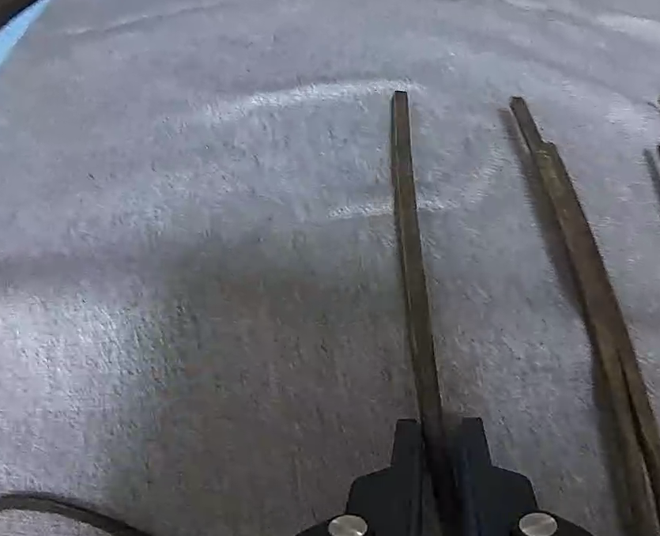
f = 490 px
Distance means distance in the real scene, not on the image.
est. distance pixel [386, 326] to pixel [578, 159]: 11.6 centimeters
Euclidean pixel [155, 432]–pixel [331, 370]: 5.4 centimeters
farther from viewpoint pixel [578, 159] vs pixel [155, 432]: pixel [578, 159]
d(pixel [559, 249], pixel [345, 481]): 10.7 centimeters
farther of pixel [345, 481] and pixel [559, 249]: pixel [559, 249]
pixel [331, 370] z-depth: 13.6 centimeters
